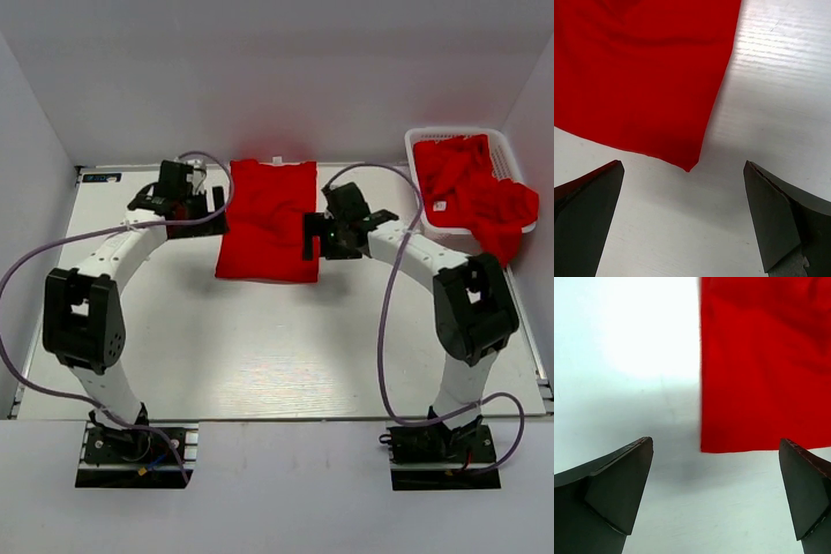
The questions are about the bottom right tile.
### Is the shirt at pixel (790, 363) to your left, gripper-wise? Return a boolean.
False

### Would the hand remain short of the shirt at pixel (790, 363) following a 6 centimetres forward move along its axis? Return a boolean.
True

